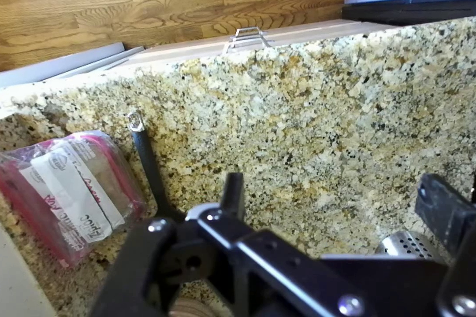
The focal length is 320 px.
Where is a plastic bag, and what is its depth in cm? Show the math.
Pixel: (63, 177)
Edge pixels: (38, 143), (107, 235)
Apparent size = √((107 - 38)² + (235 - 143)²) = 115 px
Physical size ≈ 17.1 cm
Distance = focal length × physical size / apparent size = 320 × 17.1 / 115 = 47.6 cm
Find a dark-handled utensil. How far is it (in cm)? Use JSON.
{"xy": [159, 196], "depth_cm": 56.2}
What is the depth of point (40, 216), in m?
0.472
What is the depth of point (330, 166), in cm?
58.2
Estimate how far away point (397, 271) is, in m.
0.091
